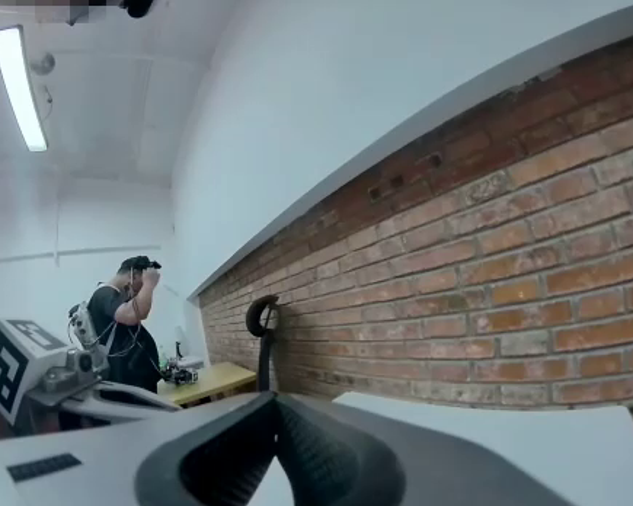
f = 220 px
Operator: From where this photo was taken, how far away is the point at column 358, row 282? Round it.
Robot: 67 centimeters
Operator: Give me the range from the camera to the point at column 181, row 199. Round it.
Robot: 191 centimeters
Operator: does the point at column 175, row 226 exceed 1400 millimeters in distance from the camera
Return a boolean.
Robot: True
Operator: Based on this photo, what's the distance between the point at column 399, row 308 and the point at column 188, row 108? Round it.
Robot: 228 centimeters
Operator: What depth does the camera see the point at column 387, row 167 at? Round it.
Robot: 59 centimeters
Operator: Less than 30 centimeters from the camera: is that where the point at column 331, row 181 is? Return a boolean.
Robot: False
